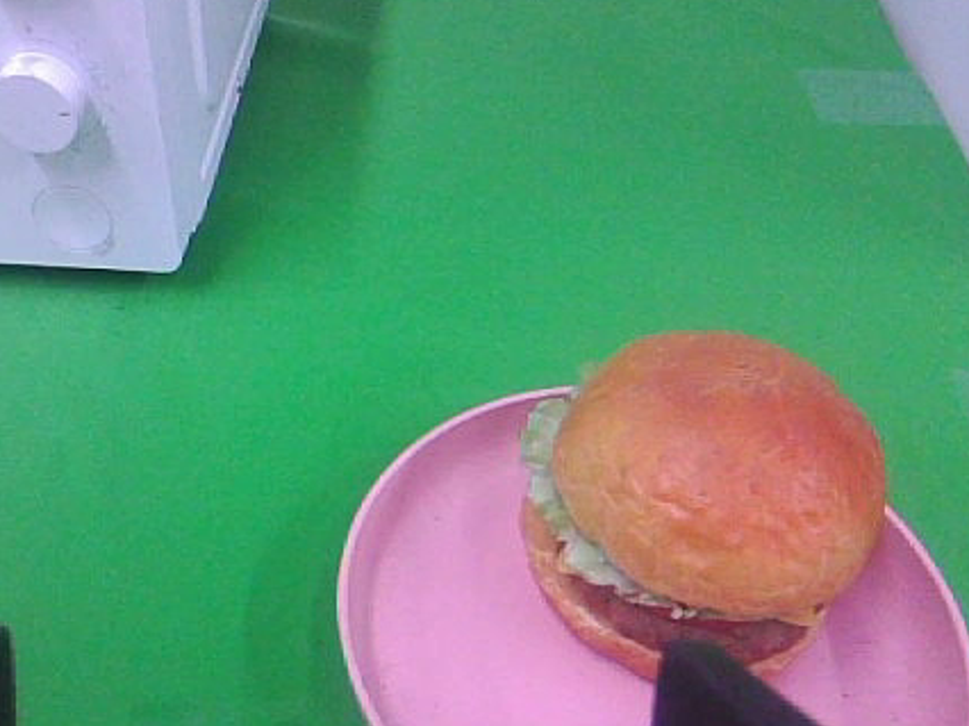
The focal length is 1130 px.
Suppose the robot wants the burger at 704,504 to leave its view as fast as possible. Should it rotate the camera right or left?
left

As the wrist camera sees it, which direction, left or right, brings the gripper toward contact with the burger at 704,504?
right

Which way should the wrist camera pan, left or right, to push the white microwave at 3,87 out of the image soonest?
right

